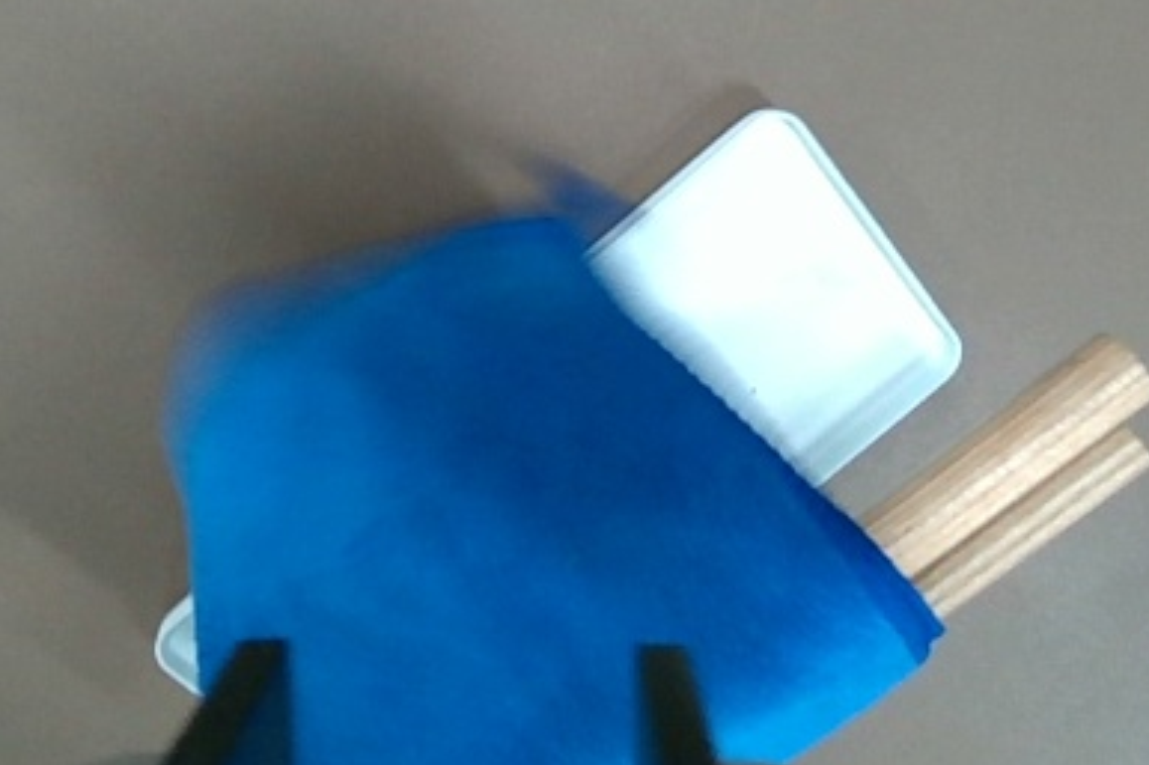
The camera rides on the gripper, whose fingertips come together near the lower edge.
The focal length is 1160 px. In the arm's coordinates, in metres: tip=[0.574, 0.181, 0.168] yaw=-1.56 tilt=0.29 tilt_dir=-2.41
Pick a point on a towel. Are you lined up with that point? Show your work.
Towel: pixel (456, 480)
Going straight down, the gripper lands at: (442, 678)
Gap right in the picture ≈ 0.007 m
Gap up in the picture ≈ 0.017 m
Picture right, in the arm's axes = (cos(yaw), sin(yaw)) = (cos(-1.56), sin(-1.56)) = (0.011, -1.000)
Picture up, in the arm's axes = (-sin(yaw), cos(yaw)) = (1.000, 0.011)
Move = gap right × picture right + gap up × picture up = 0.007 × (0.011, -1.000) + 0.017 × (1.000, 0.011) = (0.017, -0.007) m
New position = tip + move = (0.574, 0.181) + (0.017, -0.007) = (0.591, 0.174) m
Distance to move = √(0.017² + (-0.007)²) = 0.018 m
Lined up (within 0.02 m)? 0.018 < 0.02, so yes
